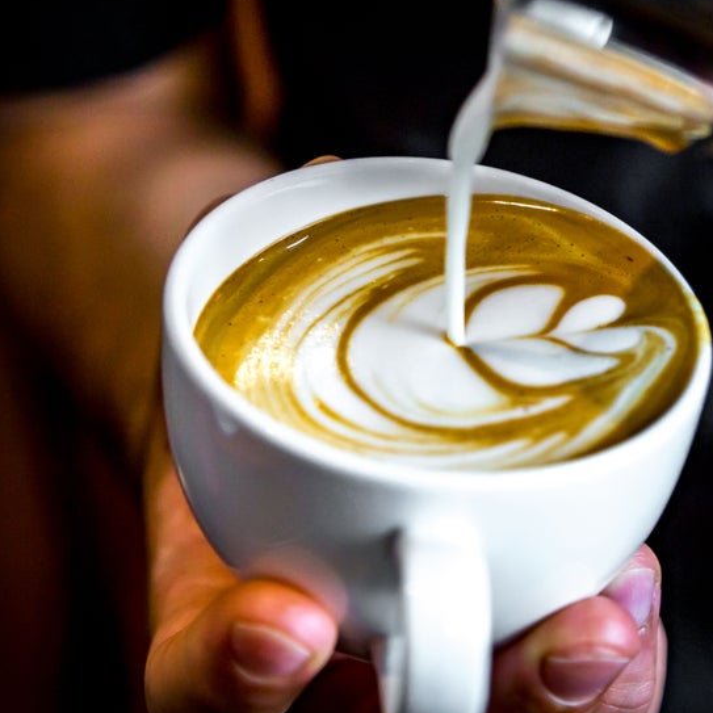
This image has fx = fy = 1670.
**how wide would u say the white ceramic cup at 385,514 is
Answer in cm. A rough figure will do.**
Maybe 9cm.

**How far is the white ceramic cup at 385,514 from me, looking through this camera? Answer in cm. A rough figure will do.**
28cm or so.

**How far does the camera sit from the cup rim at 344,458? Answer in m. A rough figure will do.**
I'd estimate 0.28m.

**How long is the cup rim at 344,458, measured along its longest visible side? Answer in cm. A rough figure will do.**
About 10cm, I think.

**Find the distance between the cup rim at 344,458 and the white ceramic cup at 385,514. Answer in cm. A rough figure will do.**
approx 1cm

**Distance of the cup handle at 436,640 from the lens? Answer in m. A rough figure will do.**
Roughly 0.27m from the viewpoint.

